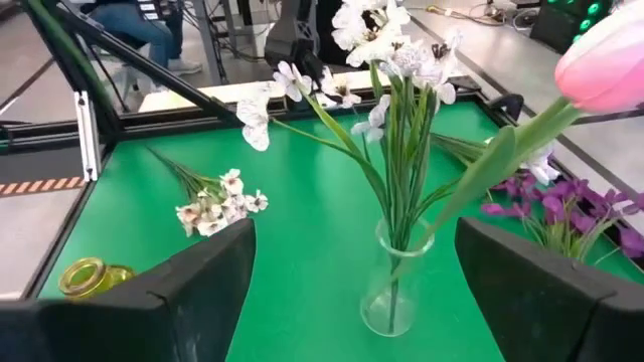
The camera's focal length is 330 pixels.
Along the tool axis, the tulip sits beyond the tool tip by 2.9 cm.
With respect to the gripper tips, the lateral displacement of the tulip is 9.2 cm right.
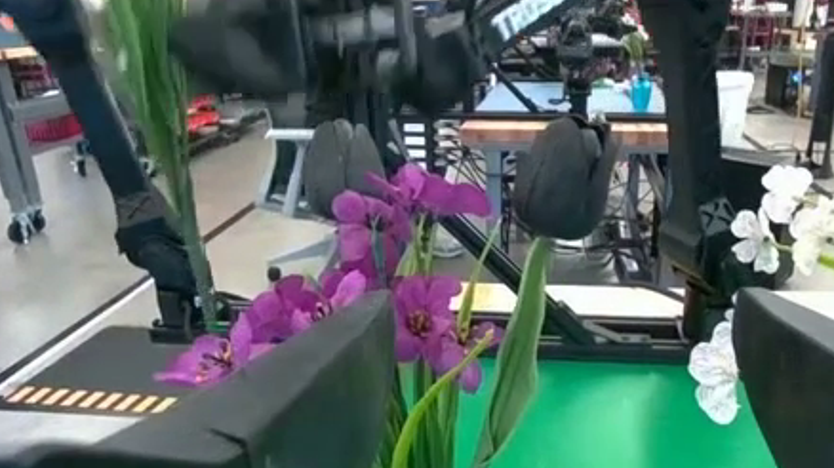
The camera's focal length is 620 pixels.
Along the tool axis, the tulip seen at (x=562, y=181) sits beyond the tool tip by 10.8 cm.
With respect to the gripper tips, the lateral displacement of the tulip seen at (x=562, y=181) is 1.2 cm right.
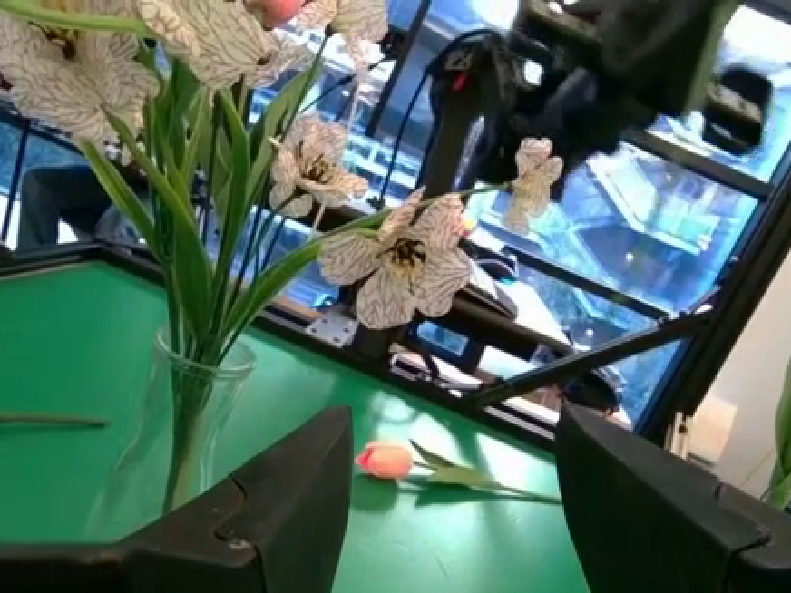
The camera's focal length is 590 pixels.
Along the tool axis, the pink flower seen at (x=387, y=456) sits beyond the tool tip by 35.6 cm.
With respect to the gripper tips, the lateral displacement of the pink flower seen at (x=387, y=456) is 2.6 cm left.
